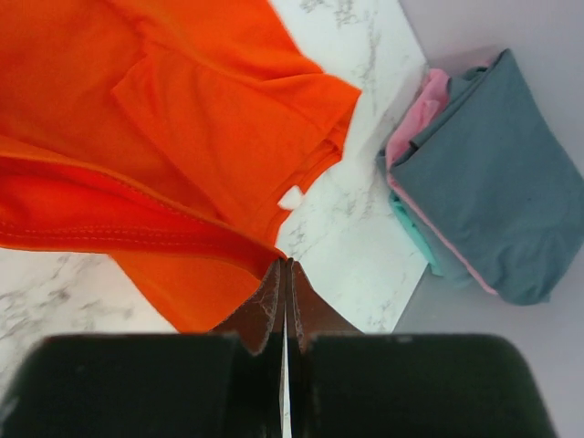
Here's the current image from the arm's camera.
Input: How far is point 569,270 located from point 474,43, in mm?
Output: 318 millimetres
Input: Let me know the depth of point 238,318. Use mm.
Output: 88 millimetres
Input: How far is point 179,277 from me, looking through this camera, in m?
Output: 0.257 metres
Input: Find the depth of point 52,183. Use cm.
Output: 19.5 centimetres
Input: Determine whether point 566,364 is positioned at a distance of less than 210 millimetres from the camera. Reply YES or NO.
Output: NO
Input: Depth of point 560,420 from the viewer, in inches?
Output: 14.8 inches
